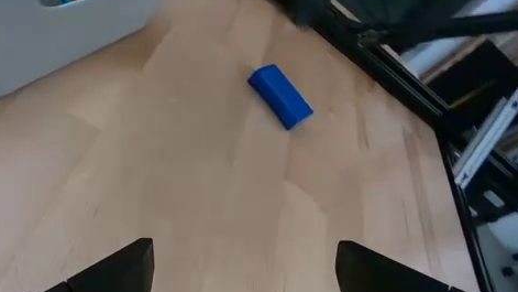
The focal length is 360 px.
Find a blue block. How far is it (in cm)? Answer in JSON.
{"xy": [269, 83], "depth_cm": 33.1}
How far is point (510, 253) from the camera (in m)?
2.902
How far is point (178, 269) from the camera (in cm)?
20.3
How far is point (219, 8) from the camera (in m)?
0.382
